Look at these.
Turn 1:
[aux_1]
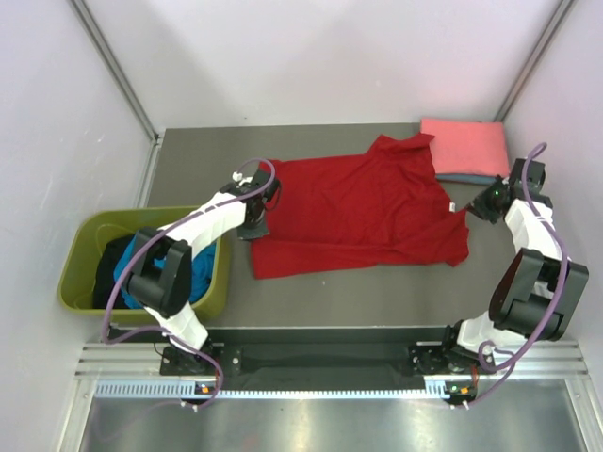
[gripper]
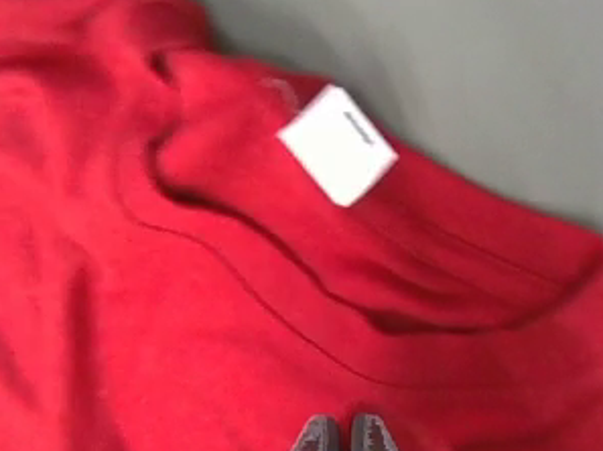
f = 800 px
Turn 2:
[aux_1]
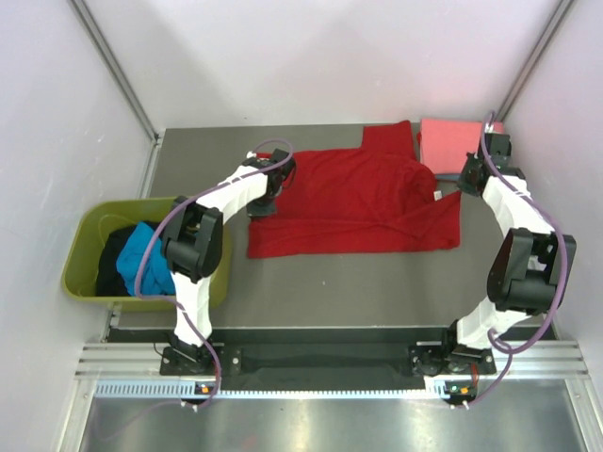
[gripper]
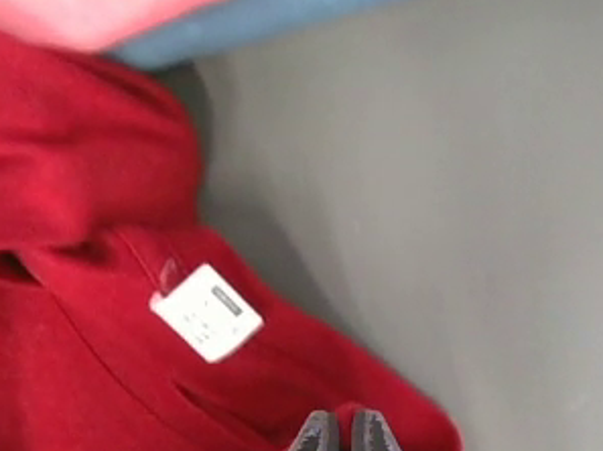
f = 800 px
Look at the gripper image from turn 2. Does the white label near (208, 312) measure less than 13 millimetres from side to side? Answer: no
